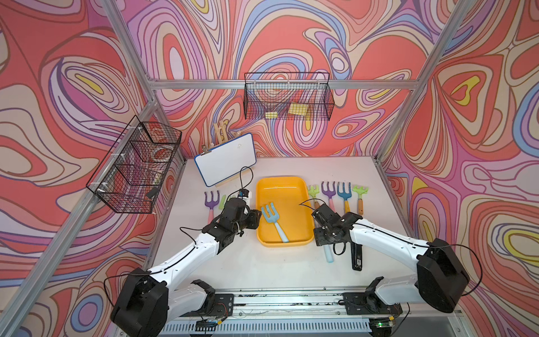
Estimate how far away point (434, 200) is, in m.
0.832
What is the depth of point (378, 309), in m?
0.662
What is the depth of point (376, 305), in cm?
65.3
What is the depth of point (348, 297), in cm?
75.9
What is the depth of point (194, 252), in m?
0.519
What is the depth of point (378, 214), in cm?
99.6
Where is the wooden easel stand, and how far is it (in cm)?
(220, 134), 92.8 cm
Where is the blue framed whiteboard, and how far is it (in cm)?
(218, 163), 93.3 cm
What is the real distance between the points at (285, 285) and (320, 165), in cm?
67.0
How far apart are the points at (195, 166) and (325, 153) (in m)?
0.751
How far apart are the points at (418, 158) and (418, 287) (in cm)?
67.0
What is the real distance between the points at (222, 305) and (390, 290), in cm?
55.8
